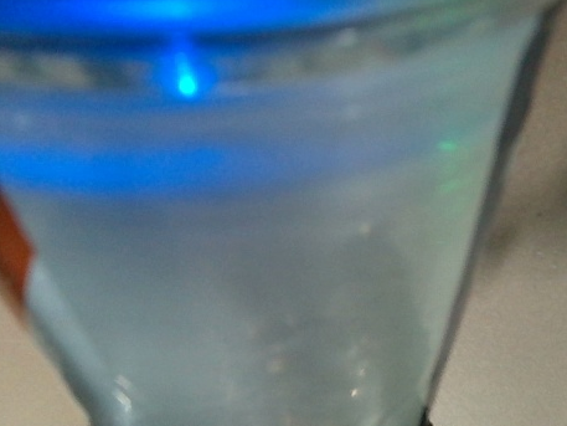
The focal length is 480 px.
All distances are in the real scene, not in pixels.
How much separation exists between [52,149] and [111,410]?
64 mm

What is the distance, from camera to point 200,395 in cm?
11.1

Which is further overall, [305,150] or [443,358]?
[443,358]

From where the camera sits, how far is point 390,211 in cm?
12.2

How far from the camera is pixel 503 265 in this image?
0.13m

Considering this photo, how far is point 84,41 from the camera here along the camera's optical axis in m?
0.10

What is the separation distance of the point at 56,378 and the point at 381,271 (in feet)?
0.52

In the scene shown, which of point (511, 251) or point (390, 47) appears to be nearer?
point (390, 47)

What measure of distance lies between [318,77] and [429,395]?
138 millimetres

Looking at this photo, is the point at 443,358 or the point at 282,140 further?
the point at 443,358

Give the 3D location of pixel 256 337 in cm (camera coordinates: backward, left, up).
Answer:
(-11.3, 0.6, -2.9)

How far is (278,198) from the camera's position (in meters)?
0.11

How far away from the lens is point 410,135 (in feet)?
0.36

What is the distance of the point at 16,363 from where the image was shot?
0.21 m

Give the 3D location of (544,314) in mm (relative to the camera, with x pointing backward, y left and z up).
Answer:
(-144, -82, -32)

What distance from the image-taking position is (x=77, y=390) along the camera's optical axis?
13.9 cm

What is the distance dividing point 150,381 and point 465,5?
4.20 inches
